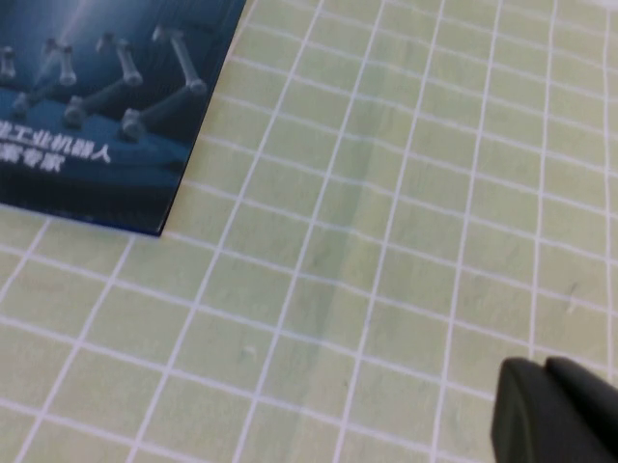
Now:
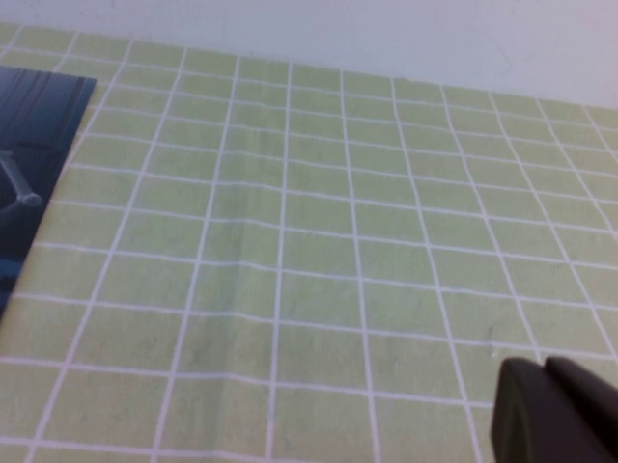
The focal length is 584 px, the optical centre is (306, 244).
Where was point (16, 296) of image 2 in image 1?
[184, 181]
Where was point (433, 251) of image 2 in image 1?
[544, 200]
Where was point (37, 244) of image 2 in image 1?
[201, 135]
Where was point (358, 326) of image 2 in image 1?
[455, 261]
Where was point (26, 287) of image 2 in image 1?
[191, 175]
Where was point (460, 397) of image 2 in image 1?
[527, 340]
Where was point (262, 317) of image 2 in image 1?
[373, 238]
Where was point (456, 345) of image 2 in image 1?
[538, 294]
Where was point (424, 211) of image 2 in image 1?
[547, 156]
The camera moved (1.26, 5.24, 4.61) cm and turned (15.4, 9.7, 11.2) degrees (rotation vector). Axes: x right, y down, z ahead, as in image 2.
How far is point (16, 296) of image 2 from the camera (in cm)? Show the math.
Match in image 1: (184, 181)
Lens distortion: small
Corrected for the turn = (184, 181) rotated by (-15.4, -9.7, -11.2) degrees = (79, 376)
Parallax in y = 376 - 296 = 80 px
Pixels from centre = 376 - 244 = 132 px
Depth = (focal length · move down - pixels from centre · move ahead) / parallax = (584 · 5.24 - 132 · 4.61) / 80 = (3060.16 - 608.52) / 80 = 2451.64 / 80 = 30.6 cm
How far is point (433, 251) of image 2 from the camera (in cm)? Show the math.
Match in image 1: (544, 200)
Lens distortion: small
Corrected for the turn = (544, 200) rotated by (-15.4, -9.7, -11.2) degrees = (439, 322)
Parallax in y = 322 - 251 = 71 px
Pixels from centre = 322 - 244 = 78 px
Depth = (focal length · move down - pixels from centre · move ahead) / parallax = (584 · 5.24 - 78 · 4.61) / 71 = (3060.16 - 359.58) / 71 = 2700.58 / 71 = 38.0 cm
